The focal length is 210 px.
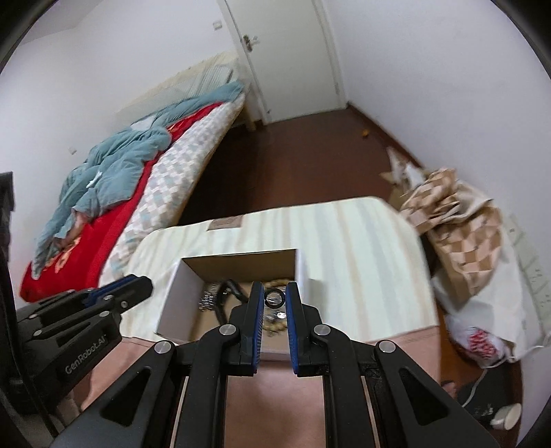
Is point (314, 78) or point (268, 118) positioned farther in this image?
point (268, 118)

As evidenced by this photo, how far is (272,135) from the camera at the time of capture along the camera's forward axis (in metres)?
1.797

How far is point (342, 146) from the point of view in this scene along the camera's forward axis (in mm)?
1363

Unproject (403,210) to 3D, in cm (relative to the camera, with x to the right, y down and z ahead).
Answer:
(41.6, -7.7, 58.7)

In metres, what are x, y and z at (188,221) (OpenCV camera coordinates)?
(-0.534, -0.082, 1.246)

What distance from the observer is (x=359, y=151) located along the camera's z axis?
4.197 ft

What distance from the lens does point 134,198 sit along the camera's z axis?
0.574 meters

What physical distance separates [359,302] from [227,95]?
67.04 inches

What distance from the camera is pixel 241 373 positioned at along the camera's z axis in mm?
63

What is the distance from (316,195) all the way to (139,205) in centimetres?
84.1

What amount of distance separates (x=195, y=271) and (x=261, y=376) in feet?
0.591

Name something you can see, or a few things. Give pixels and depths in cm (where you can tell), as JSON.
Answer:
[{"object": "box", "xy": [240, 265], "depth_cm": 27.9}, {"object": "small black ring", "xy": [274, 298]}]

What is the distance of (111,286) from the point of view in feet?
0.426

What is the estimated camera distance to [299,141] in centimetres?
156.9

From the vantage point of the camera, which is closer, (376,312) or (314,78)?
(376,312)

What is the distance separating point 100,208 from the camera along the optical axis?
0.603m

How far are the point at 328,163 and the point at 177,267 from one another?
1.209m

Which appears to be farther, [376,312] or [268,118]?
[268,118]
